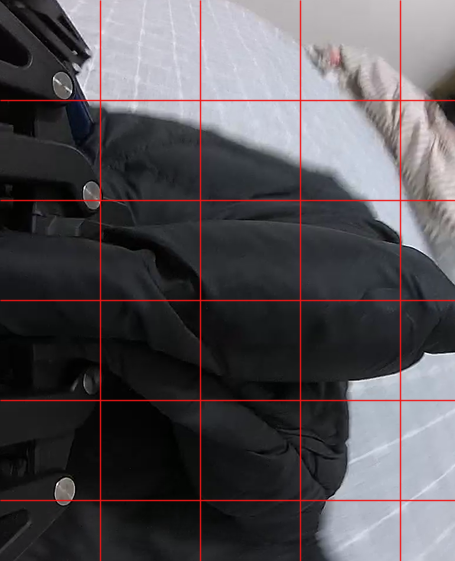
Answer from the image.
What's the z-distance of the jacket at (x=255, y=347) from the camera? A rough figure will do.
Approx. 9 cm.
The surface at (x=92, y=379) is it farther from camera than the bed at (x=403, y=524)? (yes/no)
No.
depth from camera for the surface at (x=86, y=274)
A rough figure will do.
Approx. 7 cm.
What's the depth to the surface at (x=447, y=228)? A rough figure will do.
Approx. 66 cm.
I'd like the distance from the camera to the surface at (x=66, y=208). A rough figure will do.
Approx. 8 cm.
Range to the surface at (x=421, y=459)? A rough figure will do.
Approx. 32 cm.
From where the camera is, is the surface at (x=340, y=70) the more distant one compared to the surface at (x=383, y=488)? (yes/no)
Yes.
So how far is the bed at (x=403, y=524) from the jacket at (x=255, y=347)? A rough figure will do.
Approx. 32 cm.
